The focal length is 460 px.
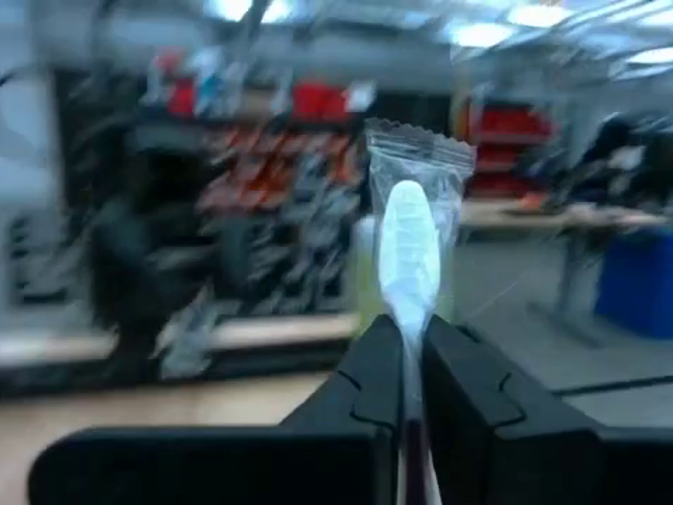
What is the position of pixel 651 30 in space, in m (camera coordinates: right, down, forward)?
(3.243, -2.290, 4.467)

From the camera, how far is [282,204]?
2.18 meters

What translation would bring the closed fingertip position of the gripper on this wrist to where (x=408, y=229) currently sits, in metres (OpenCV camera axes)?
(0.002, -0.025, 0.006)

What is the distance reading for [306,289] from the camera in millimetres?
2298

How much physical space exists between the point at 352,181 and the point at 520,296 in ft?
6.19

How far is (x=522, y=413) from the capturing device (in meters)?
0.06

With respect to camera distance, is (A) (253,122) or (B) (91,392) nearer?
(B) (91,392)

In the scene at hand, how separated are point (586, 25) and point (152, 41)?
13.939 feet

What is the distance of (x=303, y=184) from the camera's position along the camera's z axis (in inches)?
85.70

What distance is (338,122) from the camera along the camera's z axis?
2.15m

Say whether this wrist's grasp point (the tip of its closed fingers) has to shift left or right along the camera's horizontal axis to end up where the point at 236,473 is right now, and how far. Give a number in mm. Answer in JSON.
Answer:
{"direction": "left", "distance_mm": 25}

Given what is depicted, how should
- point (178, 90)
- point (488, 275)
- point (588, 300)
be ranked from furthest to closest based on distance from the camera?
point (488, 275), point (588, 300), point (178, 90)

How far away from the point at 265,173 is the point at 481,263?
9.053ft

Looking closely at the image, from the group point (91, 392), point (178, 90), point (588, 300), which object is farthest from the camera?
point (588, 300)

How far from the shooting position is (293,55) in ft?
14.48

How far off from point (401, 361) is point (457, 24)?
5098 mm

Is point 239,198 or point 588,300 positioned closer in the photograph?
point 239,198

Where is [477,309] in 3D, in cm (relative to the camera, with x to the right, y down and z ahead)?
(99.6, 40.0, 315.0)

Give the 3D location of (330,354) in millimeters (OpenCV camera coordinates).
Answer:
(-8, 137, 614)

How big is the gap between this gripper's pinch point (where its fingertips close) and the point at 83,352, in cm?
60.2

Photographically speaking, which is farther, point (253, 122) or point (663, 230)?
point (663, 230)

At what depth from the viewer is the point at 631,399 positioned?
2048mm

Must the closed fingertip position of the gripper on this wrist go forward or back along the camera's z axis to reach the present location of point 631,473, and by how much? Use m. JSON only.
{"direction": "back", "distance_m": 0.074}

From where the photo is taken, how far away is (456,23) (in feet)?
14.66

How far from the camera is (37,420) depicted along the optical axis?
19.45 inches

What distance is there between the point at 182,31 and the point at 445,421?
4750 mm

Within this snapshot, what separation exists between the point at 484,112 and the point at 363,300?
15.285 ft
